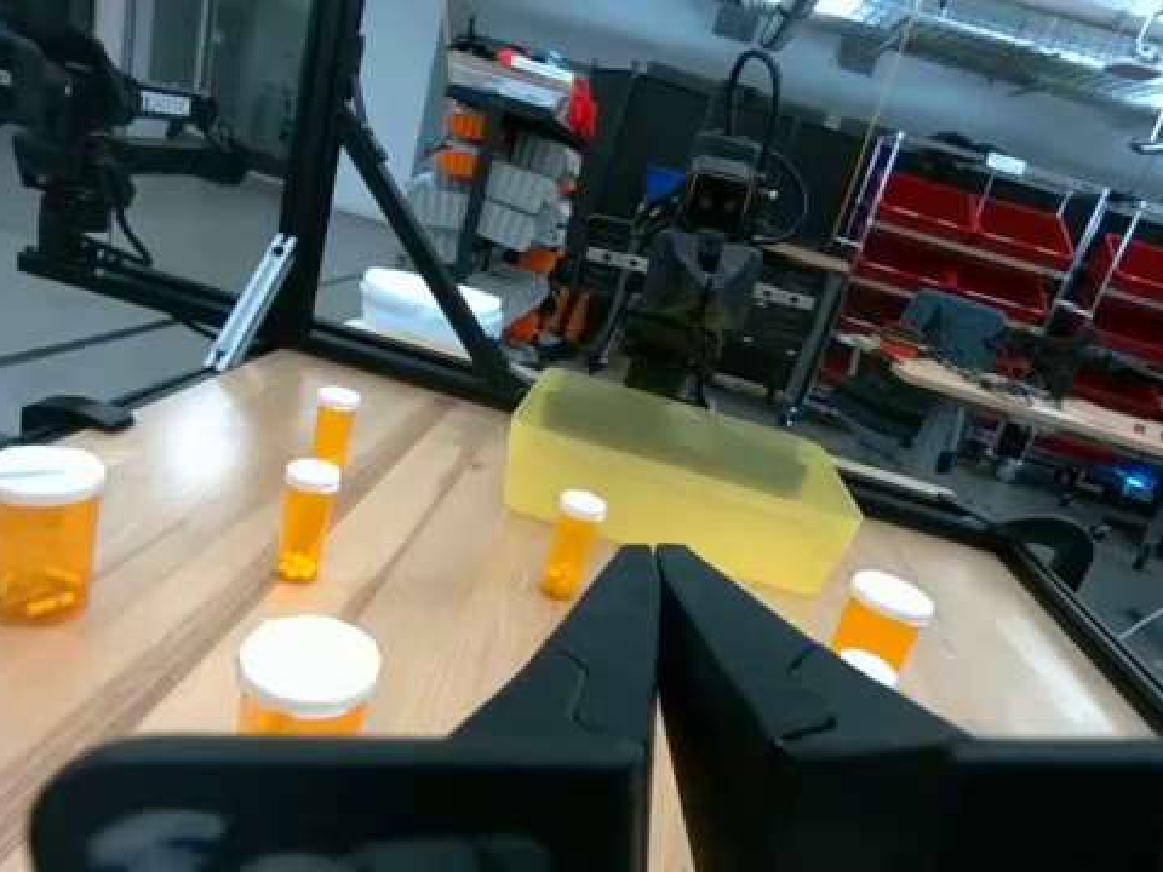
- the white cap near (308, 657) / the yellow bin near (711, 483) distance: 13 in
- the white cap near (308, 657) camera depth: 10 in
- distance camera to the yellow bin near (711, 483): 21 in
